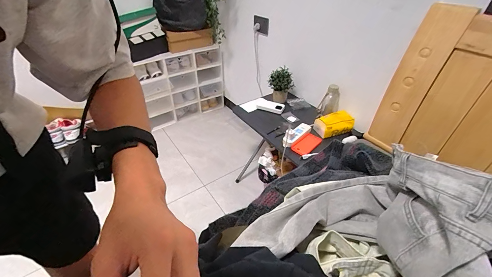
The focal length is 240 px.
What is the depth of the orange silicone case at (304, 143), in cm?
104.8
